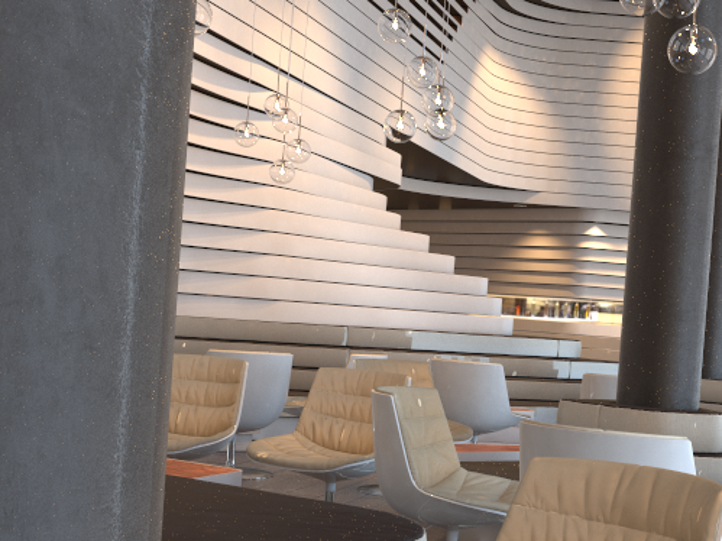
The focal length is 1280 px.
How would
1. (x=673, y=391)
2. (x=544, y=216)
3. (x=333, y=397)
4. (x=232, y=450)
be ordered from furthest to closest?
(x=544, y=216)
(x=232, y=450)
(x=333, y=397)
(x=673, y=391)

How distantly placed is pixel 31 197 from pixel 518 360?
10743mm

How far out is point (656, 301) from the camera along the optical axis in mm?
5539

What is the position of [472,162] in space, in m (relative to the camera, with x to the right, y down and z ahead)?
(1.44, -1.38, 16.43)

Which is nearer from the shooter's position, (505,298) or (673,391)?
(673,391)

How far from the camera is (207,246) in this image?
393 inches

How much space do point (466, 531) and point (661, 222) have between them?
5.44ft

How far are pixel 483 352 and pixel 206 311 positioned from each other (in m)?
2.56

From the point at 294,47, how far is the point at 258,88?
2.19 feet

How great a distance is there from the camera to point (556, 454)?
11.9 ft

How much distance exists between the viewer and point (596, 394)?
781 centimetres

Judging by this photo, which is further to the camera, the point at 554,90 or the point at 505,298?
the point at 505,298

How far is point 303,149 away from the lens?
28.5ft

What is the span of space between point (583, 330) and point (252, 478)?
11.6 metres

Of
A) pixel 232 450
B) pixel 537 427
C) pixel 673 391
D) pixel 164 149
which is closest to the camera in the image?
pixel 164 149

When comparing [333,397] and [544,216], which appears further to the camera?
[544,216]

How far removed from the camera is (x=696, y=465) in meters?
5.29

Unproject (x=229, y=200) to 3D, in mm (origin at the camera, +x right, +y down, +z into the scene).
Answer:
(-997, -530, 9983)

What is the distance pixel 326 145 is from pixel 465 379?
338 cm

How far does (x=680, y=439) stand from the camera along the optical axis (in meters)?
3.53

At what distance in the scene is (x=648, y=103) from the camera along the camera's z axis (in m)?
5.64

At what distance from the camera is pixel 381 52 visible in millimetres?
12558

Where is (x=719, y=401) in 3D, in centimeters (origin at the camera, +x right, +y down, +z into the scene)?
(273, 99, 949)
